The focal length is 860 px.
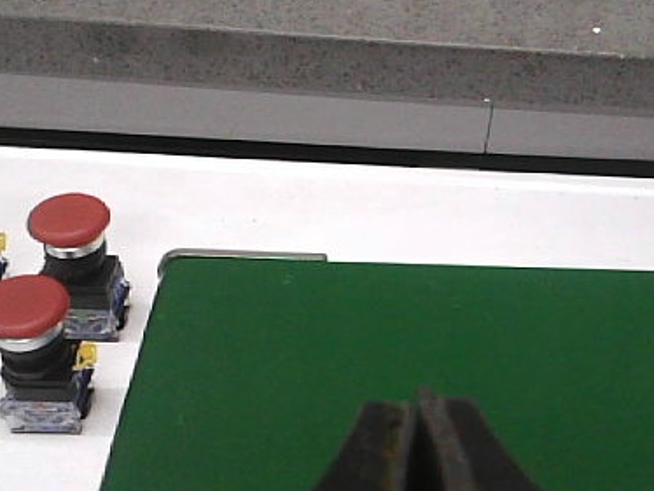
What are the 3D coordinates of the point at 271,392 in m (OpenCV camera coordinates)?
(-0.023, 0.061, 0.357)

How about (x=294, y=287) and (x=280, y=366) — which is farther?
(x=294, y=287)

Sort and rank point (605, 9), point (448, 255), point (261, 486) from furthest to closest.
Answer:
point (605, 9) > point (448, 255) > point (261, 486)

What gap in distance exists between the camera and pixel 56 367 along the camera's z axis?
1.330 feet

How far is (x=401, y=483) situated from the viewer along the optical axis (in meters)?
0.09

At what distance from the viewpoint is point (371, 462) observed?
0.324ft

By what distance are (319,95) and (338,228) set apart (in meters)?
0.09

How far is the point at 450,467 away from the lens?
0.10 metres

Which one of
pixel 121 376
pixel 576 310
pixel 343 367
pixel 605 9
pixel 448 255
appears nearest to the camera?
pixel 343 367

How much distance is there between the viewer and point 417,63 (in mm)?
548

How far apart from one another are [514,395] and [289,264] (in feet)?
0.42

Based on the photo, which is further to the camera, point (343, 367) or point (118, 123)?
point (118, 123)

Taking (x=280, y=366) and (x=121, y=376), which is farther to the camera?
(x=121, y=376)

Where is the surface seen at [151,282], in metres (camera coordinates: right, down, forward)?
(-0.101, 0.021, 0.509)

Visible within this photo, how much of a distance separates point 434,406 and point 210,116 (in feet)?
1.64

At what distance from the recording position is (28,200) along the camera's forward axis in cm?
56.7

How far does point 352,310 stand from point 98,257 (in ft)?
0.45

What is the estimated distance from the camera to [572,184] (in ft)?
1.92

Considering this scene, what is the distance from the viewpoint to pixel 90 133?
61.1cm

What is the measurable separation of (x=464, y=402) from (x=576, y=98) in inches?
18.80

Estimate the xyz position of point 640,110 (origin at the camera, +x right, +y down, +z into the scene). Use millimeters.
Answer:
(209, -90, 559)

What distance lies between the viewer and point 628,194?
57.6 centimetres

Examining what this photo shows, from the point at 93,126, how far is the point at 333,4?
18.4 centimetres
